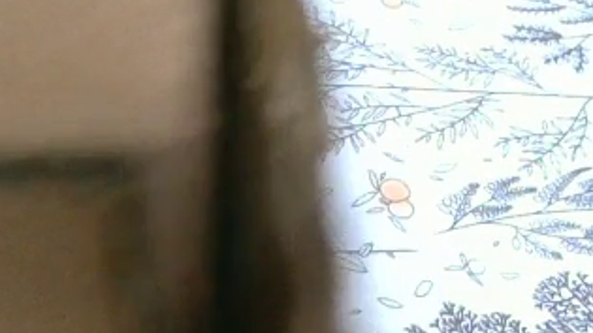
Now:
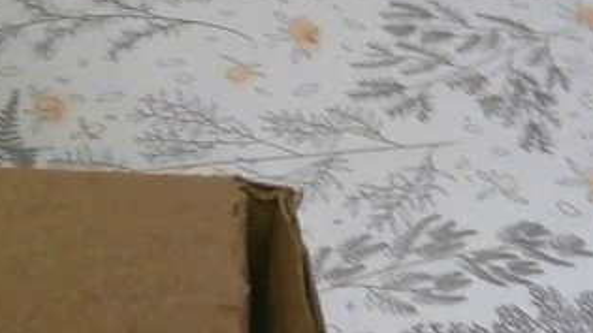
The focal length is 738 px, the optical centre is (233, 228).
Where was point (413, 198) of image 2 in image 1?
[565, 147]
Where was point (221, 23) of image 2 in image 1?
out of view
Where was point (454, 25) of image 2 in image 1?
out of view
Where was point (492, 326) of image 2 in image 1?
out of view
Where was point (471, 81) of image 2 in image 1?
out of view
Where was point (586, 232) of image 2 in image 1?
out of view
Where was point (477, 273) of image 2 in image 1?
out of view
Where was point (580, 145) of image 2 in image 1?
out of view
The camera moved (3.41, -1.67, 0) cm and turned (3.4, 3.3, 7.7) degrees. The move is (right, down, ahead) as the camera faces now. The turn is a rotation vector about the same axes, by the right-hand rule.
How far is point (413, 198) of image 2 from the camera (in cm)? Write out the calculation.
Match in image 1: (565, 147)
Lens distortion: small
Corrected for the turn = (565, 147) rotated by (-3.4, -3.3, -7.7) degrees = (503, 153)
Parallax in x = 503 - 413 = 90 px
Pixels from centre = 503 - 233 = 270 px
Depth = (focal length * move right - pixels from centre * move ahead) / parallax = (738 * 3.41 - 270 * 0) / 90 = (2516.58 - 0) / 90 = 2516.58 / 90 = 28.0 cm
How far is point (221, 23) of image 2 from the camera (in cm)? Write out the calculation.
Match in image 1: out of view, so can't triangulate
Depth ~ 33.0 cm
